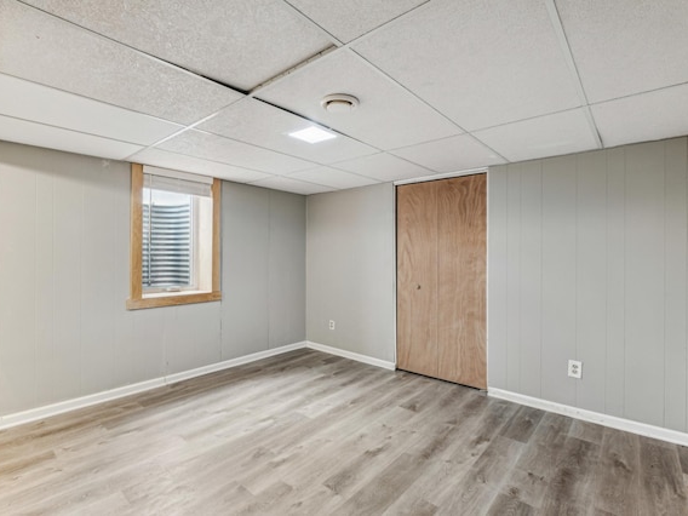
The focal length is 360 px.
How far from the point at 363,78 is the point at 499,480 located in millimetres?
2469

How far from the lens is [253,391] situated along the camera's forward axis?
11.6 ft

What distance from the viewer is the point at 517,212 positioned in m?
3.43

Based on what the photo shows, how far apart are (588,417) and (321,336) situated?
3.11m

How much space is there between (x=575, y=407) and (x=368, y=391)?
180 centimetres

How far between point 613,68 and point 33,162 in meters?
3.97

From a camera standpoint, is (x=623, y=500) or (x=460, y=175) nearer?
(x=623, y=500)

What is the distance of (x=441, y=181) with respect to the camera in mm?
3947

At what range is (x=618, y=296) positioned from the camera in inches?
116

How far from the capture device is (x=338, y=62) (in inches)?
64.2

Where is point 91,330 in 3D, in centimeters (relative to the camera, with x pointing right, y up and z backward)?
(-231, -66, -318)

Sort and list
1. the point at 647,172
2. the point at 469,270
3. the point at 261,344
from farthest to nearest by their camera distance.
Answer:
the point at 261,344, the point at 469,270, the point at 647,172

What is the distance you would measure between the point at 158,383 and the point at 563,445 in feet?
11.9

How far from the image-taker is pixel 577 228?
3114 mm

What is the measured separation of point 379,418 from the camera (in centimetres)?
304

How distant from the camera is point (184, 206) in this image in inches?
160

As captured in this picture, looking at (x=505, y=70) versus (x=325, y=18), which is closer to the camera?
(x=325, y=18)

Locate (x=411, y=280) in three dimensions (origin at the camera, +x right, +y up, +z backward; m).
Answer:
(0.78, -0.26, -4.20)

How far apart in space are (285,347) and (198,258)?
1695 millimetres

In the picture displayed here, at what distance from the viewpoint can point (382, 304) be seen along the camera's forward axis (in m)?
4.43

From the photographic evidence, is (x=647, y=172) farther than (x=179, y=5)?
Yes

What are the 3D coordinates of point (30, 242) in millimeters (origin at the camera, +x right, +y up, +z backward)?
(-2569, 123, -2839)

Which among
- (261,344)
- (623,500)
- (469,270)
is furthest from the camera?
(261,344)
